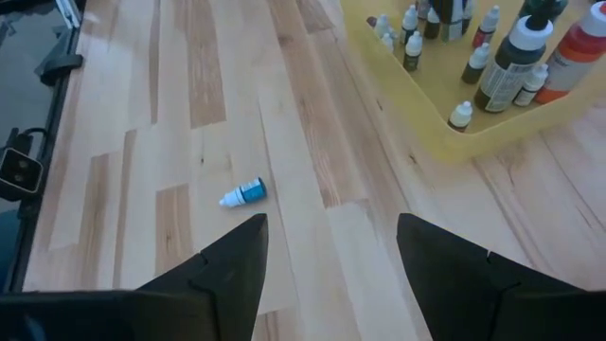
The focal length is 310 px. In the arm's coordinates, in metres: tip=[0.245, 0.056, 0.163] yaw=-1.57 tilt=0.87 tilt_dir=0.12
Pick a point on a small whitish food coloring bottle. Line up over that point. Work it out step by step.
Small whitish food coloring bottle: pixel (247, 193)
Where the gripper would land: (344, 292)
Gap right in the picture ~ -0.092 m
Gap up in the picture ~ 0.094 m
Picture right, in the arm's axes = (cos(yaw), sin(yaw)) = (cos(-1.57), sin(-1.57)) = (0.001, -1.000)
Picture up, in the arm's axes = (-sin(yaw), cos(yaw)) = (1.000, 0.001)
Move = gap right * picture right + gap up * picture up = -0.092 * (0.001, -1.000) + 0.094 * (1.000, 0.001) = (0.094, 0.092) m
Goal = tip + move = (0.245, 0.056) + (0.094, 0.092) = (0.339, 0.148) m
Length of the move = sqrt(0.094**2 + 0.092**2) = 0.132 m
Lined up to begin with (within 0.02 m)? 0.132 >= 0.02, so no
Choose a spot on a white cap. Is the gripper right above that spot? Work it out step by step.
White cap: pixel (588, 25)
Where the gripper would land: (344, 292)
Gap right in the picture ~ 0.217 m
Gap up in the picture ~ 0.198 m
Picture right, in the arm's axes = (cos(yaw), sin(yaw)) = (cos(-1.57), sin(-1.57)) = (0.001, -1.000)
Picture up, in the arm's axes = (-sin(yaw), cos(yaw)) = (1.000, 0.001)
Move = gap right * picture right + gap up * picture up = 0.217 * (0.001, -1.000) + 0.198 * (1.000, 0.001) = (0.198, -0.217) m
Goal = tip + move = (0.245, 0.056) + (0.198, -0.217) = (0.443, -0.161) m
Length of the move = sqrt(0.198**2 + (-0.217)**2) = 0.294 m
Lined up (within 0.02 m)? 0.294 >= 0.02, so no
